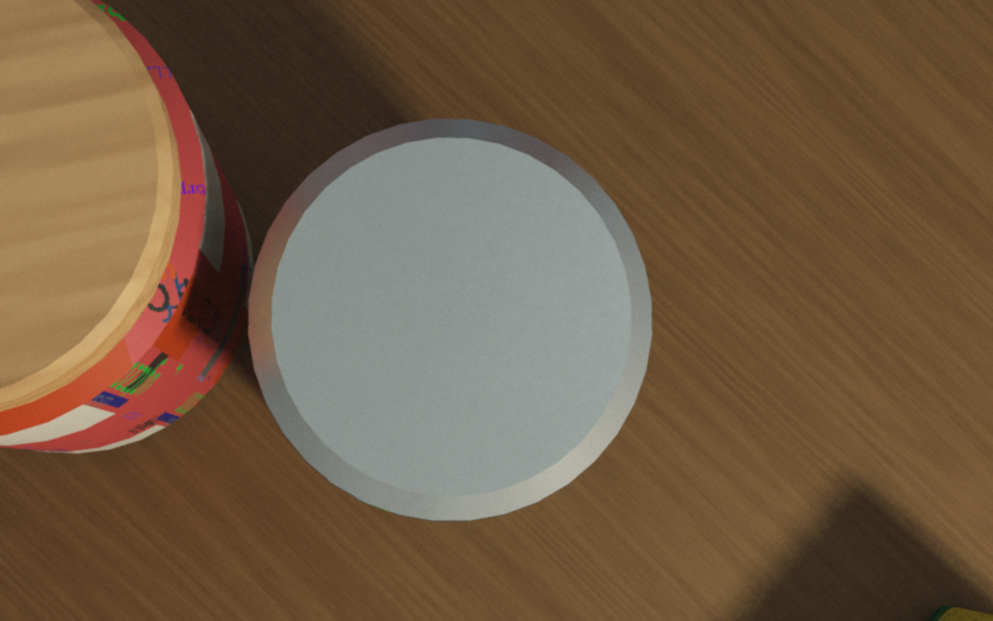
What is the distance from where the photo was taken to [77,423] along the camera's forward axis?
0.300m

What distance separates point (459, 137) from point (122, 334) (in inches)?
2.47

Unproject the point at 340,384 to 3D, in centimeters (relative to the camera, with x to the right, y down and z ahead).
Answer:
(-2.5, 1.2, 27.3)

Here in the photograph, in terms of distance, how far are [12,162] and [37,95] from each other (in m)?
0.011

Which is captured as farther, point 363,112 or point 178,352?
point 363,112

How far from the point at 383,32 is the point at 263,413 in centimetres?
9.4

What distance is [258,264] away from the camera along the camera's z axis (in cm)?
27.8

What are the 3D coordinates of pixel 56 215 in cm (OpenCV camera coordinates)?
(-6.8, -1.5, 26.4)

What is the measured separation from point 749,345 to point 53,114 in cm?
19.1

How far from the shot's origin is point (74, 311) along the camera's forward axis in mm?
262

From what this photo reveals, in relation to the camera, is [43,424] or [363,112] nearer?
[43,424]

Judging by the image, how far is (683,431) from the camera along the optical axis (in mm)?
399

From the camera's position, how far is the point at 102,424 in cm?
32.1

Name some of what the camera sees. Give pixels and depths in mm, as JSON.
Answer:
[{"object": "can", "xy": [450, 320], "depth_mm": 275}]

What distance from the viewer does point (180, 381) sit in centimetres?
33.9

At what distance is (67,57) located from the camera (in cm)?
26.6

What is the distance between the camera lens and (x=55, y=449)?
349 millimetres

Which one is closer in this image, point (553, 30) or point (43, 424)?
point (43, 424)
